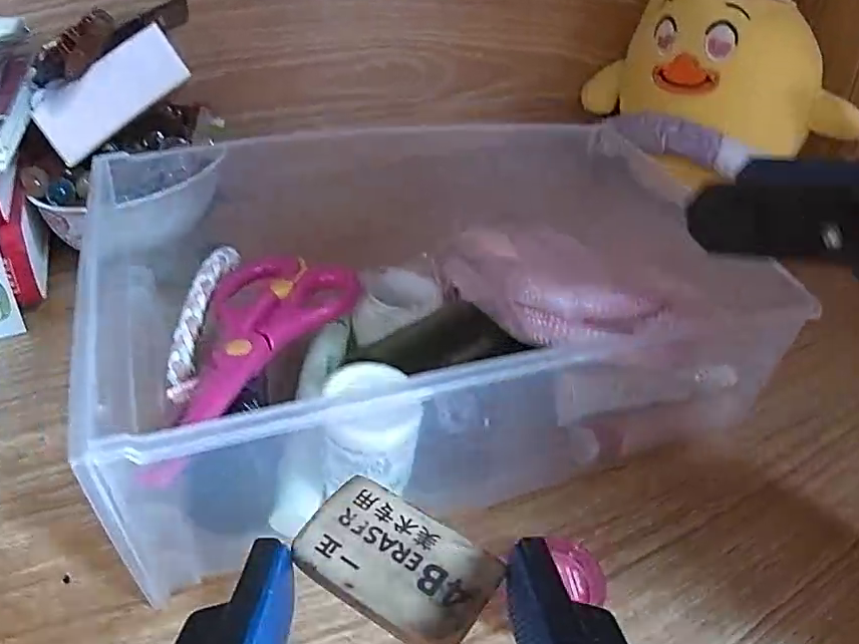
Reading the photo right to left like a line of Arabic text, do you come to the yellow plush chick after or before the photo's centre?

Before.

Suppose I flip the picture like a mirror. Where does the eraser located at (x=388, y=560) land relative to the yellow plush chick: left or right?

Right.

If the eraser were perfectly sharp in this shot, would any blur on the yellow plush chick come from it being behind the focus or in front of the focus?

Behind the focus.

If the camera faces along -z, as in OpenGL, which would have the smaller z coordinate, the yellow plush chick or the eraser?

The yellow plush chick.

